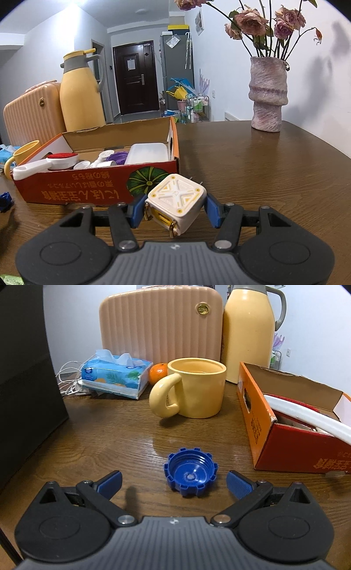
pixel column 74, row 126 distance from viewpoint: 42.6 centimetres
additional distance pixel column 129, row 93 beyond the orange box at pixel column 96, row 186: 399.9 centimetres
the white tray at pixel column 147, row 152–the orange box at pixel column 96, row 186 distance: 9.0 centimetres
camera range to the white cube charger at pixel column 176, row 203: 11.9 centimetres
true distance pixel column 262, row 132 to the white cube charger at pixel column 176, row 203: 46.0 centimetres
